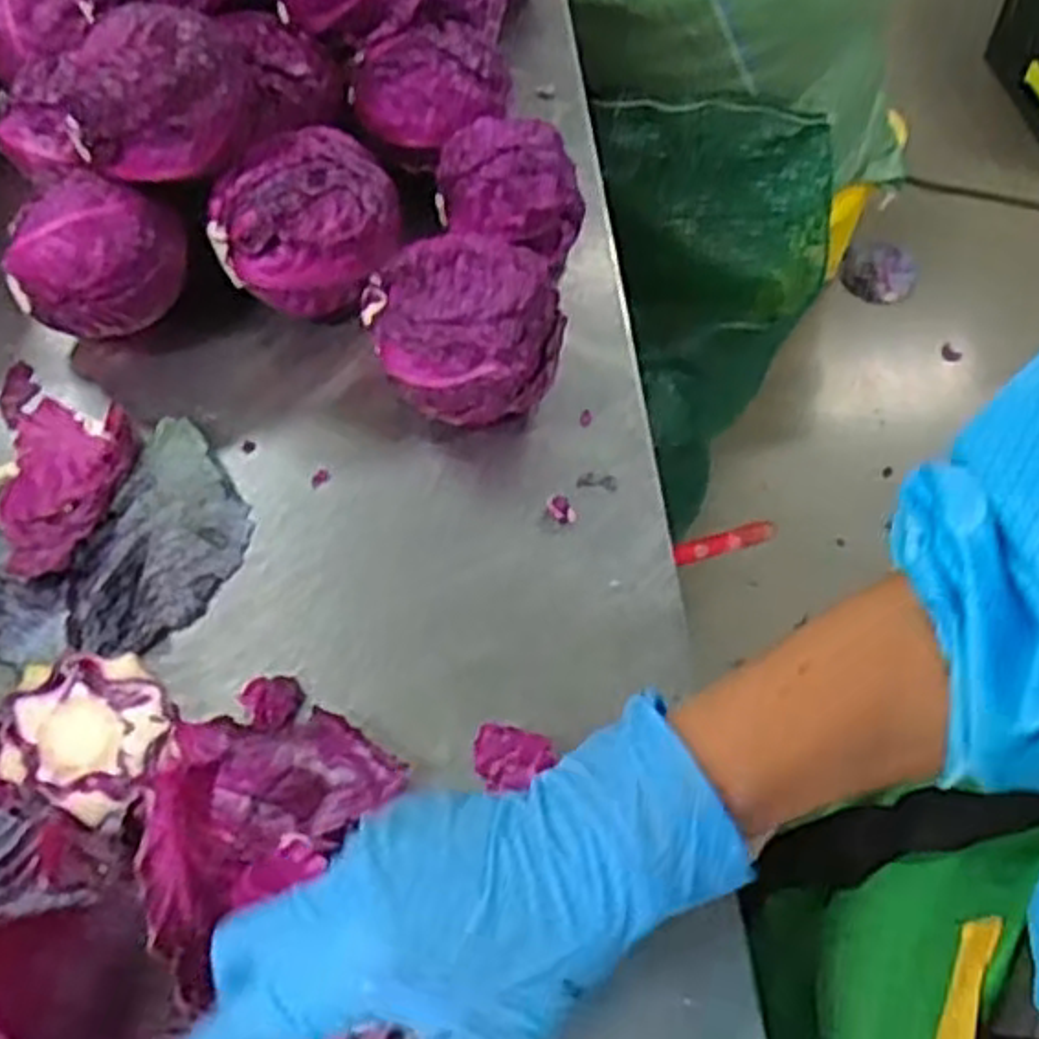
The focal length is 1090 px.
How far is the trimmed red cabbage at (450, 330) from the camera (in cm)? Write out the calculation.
Edges: (360, 320), (565, 320)
Real size ≈ 10.8 cm
Size in the image = 565 − 360 = 205 px
Depth = focal length × real size / size in the image = 1090 × 10.8 / 205 = 57.4 cm
